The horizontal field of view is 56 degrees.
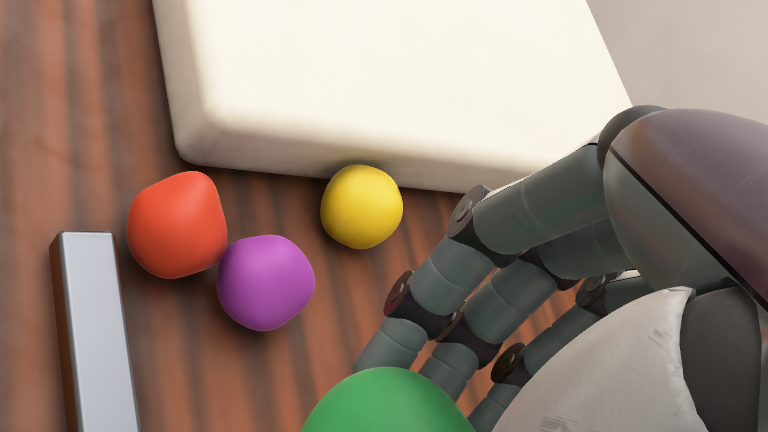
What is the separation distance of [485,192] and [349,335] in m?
0.257

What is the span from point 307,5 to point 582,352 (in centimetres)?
38.7

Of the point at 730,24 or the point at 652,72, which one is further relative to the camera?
the point at 652,72

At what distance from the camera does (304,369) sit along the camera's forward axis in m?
0.387

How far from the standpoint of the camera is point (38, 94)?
36.3 centimetres

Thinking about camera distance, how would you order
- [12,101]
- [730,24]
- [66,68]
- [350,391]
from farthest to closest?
1. [730,24]
2. [66,68]
3. [12,101]
4. [350,391]

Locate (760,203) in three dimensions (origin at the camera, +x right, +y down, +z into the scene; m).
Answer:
(0.044, -0.001, 0.084)

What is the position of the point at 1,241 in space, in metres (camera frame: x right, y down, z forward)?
(-0.170, 0.011, 0.320)

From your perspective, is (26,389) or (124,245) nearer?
(26,389)

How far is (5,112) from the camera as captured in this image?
34.8cm

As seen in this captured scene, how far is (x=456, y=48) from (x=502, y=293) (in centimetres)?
36.0

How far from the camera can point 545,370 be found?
92mm

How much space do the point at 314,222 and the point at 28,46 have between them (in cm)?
18.1

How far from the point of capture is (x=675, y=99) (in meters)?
1.540

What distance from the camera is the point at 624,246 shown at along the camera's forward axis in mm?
111

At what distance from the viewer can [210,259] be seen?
1.130 ft

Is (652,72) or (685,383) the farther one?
(652,72)

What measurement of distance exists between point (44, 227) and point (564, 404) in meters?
0.308

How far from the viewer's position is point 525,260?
0.189 m

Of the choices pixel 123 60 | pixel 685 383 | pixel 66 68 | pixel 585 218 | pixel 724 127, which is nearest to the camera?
pixel 685 383

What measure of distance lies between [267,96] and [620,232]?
29.7 centimetres

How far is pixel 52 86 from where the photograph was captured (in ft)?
1.214

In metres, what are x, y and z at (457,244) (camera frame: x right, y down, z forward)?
(0.018, 0.007, 0.178)
